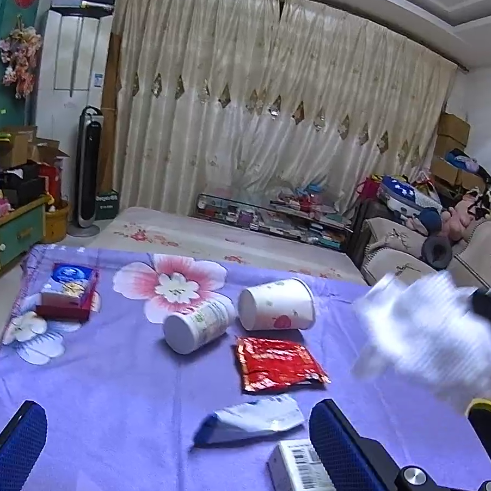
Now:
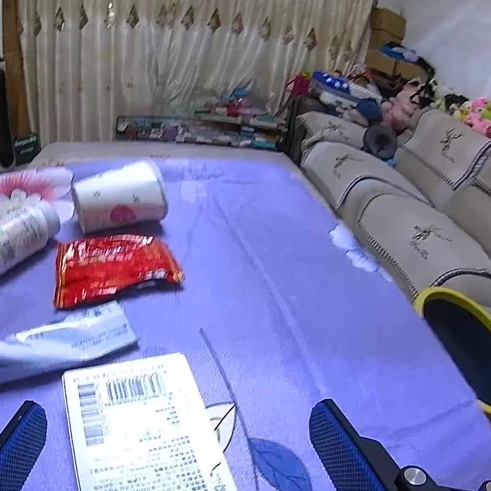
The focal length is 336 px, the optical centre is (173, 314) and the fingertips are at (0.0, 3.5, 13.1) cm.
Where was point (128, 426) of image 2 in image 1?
[325, 478]
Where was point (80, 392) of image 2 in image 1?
[294, 455]
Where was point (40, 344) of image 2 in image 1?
[246, 417]
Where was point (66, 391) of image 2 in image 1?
[280, 453]
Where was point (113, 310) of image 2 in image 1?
[288, 398]
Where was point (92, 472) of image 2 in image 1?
out of view
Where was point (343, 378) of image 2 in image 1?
[425, 461]
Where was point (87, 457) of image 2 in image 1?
out of view
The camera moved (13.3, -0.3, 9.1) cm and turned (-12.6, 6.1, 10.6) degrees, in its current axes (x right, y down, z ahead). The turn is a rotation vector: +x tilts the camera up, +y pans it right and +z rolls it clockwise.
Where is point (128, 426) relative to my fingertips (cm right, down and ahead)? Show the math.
Same point in image 1: (325, 478)
Lens distortion: too large to triangulate
Depth by eye ≈ 16.1 cm
Right of the camera ≈ -2.3 cm
Down from the camera ≈ 5.6 cm
From the fingertips = (right, down, depth) - fingertips = (-2.3, 5.6, 16.1) - (0.0, 3.5, 13.1) = (-2.3, 2.1, 3.0) cm
Between the fingers? no
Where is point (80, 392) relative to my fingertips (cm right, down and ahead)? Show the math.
Same point in image 1: (294, 455)
Lens distortion: too large to triangulate
Depth by eye ≈ 17.2 cm
Right of the camera ≈ -5.0 cm
Down from the camera ≈ 4.2 cm
From the fingertips = (right, down, depth) - fingertips = (-5.0, 4.2, 17.2) - (0.0, 3.5, 13.1) = (-5.0, 0.7, 4.1) cm
Between the fingers? no
